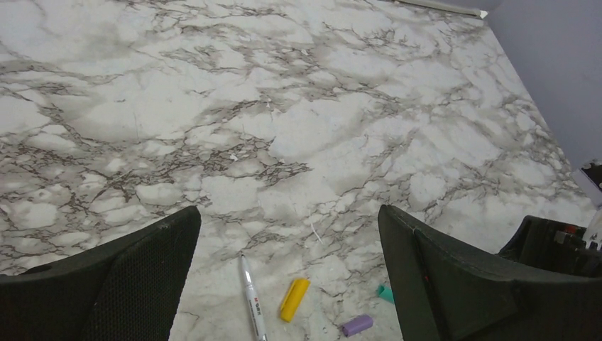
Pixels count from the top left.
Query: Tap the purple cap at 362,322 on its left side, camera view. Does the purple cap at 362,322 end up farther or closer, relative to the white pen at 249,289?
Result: farther
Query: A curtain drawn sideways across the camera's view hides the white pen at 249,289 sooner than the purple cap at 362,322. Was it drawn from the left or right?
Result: left
